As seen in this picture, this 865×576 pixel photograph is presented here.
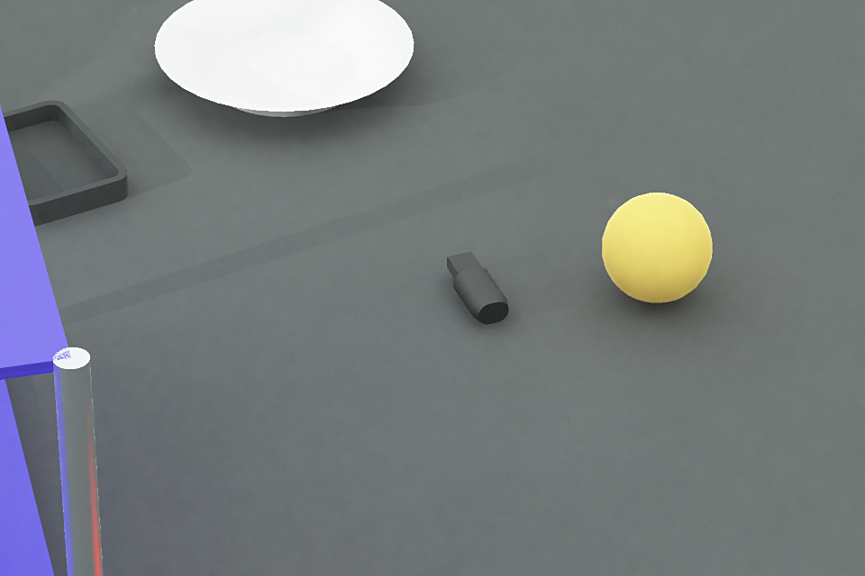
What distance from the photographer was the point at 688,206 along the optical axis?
1.594 metres

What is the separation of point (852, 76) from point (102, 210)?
16.79 inches

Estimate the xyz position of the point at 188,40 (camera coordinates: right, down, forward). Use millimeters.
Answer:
(-134, -137, 1795)

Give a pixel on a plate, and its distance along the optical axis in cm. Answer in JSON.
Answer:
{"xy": [284, 52], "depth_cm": 180.3}

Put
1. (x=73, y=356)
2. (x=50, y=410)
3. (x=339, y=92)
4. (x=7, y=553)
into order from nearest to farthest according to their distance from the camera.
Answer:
1. (x=73, y=356)
2. (x=7, y=553)
3. (x=50, y=410)
4. (x=339, y=92)

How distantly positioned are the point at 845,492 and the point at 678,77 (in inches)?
14.70

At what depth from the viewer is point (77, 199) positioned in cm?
166.9

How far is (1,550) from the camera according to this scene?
144.0 centimetres

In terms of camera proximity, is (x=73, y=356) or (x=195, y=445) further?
(x=195, y=445)

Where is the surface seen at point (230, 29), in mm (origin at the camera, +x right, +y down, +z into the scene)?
(-113, -144, 1814)

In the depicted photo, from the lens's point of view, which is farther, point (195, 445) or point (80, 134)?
point (80, 134)

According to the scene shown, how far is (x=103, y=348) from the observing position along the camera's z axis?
5.171 ft

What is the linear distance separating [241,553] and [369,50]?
1.412ft

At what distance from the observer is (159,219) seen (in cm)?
167.1

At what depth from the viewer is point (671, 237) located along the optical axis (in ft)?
5.178

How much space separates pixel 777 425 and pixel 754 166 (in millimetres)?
227

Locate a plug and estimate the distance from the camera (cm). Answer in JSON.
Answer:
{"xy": [478, 289], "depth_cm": 159.6}

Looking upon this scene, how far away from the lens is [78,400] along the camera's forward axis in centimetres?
123.0

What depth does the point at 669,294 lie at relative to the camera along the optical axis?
1591mm
